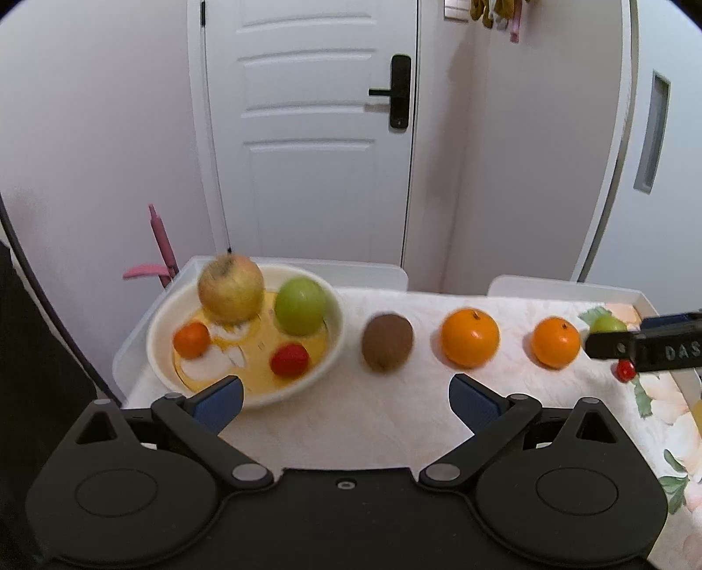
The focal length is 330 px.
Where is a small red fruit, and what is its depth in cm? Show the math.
Pixel: (291, 359)
Edges: (270, 360), (309, 360)
Size in the image = 309 − 270 = 39 px
True size ≈ 3.4 cm
Depth = focal length × true size / size in the image = 330 × 3.4 / 39 = 28.8 cm
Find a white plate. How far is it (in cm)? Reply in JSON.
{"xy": [176, 309], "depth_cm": 33.2}
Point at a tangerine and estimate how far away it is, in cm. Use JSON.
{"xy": [469, 331], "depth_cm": 29.0}
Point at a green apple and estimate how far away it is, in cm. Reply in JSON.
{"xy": [608, 323], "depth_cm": 29.2}
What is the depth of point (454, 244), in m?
1.251
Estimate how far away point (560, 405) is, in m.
0.265
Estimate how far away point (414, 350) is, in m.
0.329
